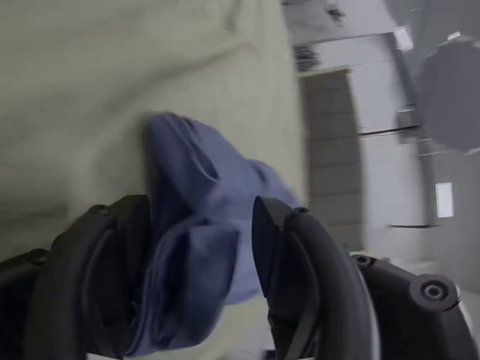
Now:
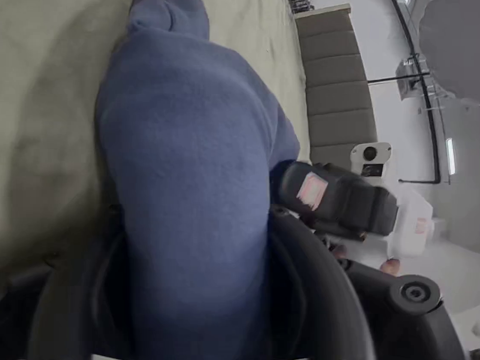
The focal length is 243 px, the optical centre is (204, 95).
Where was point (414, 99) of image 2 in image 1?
[408, 145]
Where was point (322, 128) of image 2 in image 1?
[321, 180]
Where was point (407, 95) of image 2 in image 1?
[401, 141]
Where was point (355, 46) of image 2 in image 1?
[354, 105]
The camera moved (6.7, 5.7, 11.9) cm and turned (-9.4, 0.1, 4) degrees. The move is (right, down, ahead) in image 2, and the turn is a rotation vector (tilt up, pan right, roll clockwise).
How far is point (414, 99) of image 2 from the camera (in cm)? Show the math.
Same point in image 1: (408, 145)
Lens distortion: too large to triangulate
Depth: about 535.0 cm
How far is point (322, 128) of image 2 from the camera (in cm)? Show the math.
Same point in image 1: (321, 180)
Lens distortion: too large to triangulate
Depth: about 110.6 cm
